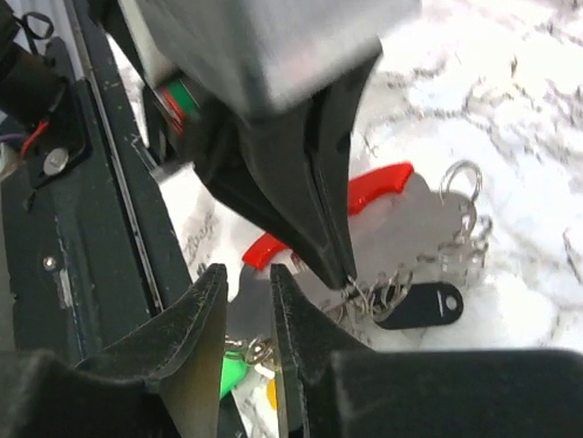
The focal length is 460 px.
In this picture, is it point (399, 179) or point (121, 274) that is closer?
point (399, 179)

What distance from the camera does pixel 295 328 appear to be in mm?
92

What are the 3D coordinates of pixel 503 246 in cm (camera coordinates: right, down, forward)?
(10.9, 1.4, 24.2)

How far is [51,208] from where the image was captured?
397 millimetres

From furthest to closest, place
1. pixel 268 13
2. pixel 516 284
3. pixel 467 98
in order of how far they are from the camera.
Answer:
1. pixel 467 98
2. pixel 516 284
3. pixel 268 13

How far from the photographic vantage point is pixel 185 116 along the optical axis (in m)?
0.116

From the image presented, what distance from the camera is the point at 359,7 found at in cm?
7.3

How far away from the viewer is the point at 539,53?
10.83 inches

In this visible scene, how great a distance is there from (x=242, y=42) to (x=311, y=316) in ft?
0.189

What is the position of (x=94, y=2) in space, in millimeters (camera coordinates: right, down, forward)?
(-67, -74, 152)

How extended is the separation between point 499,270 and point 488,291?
0.040 ft

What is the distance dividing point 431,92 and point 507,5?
0.244 feet

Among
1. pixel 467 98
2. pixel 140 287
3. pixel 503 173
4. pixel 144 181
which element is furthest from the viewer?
pixel 144 181

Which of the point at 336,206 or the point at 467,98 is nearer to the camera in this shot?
the point at 336,206

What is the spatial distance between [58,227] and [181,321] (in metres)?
0.340

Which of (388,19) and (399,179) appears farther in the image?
(399,179)

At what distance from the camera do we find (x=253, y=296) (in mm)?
280

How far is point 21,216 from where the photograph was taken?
0.410 metres

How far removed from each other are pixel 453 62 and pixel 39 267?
353 mm

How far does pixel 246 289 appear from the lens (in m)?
0.284

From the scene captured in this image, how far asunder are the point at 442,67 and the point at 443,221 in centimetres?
11.6

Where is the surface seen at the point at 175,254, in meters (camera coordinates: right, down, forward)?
(-0.084, 0.026, 0.331)

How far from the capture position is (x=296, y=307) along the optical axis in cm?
10.5
